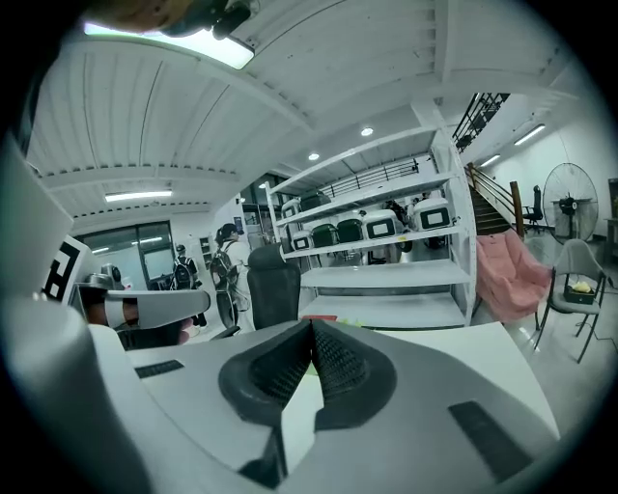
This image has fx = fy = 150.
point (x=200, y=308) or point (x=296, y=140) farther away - point (x=296, y=140)
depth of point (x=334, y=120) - 5.7 ft
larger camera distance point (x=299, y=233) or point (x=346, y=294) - point (x=346, y=294)
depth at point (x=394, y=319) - 4.4 ft
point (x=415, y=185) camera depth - 3.2 ft
